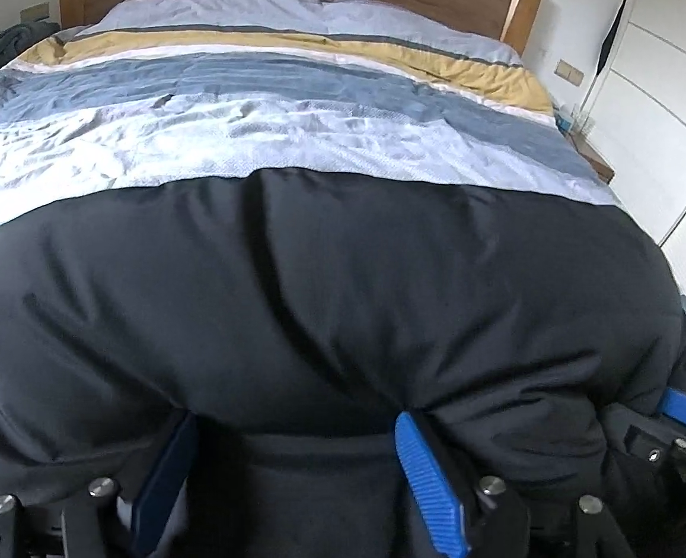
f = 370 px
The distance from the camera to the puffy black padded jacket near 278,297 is 10.4 cm.
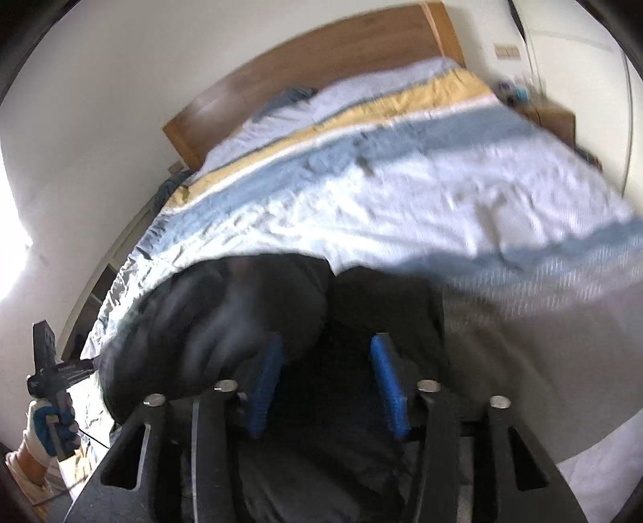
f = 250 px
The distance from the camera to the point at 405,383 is 7.6 cm.
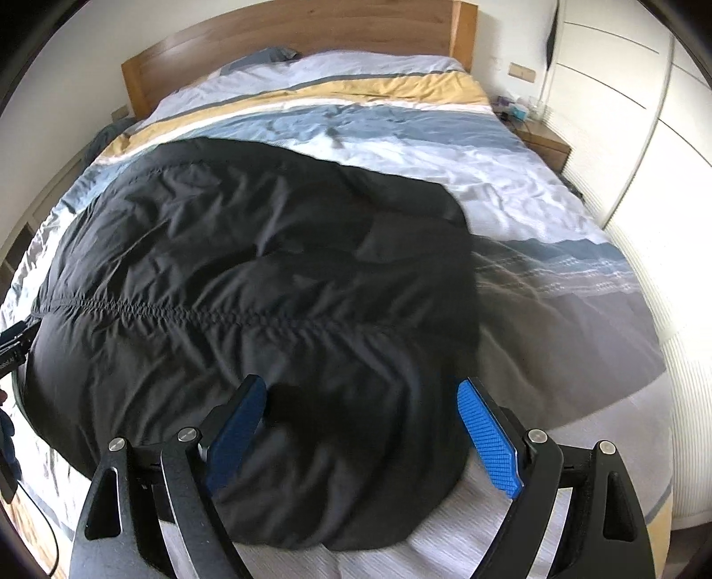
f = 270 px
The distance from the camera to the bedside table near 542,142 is 91.2 cm.
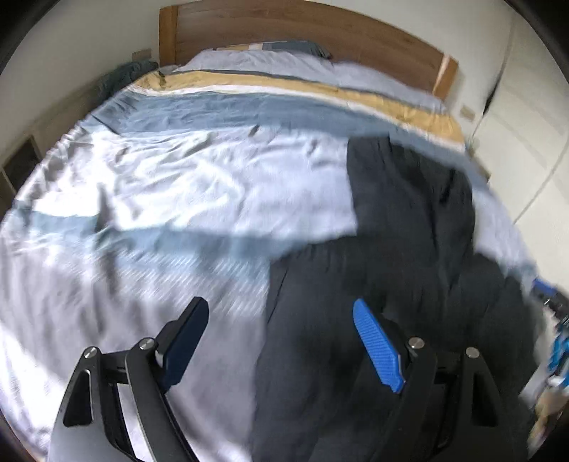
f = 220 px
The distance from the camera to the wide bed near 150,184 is 32.9 cm.
